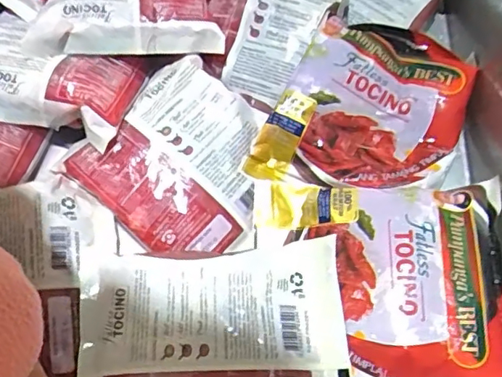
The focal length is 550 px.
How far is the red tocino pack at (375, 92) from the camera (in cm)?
39.8
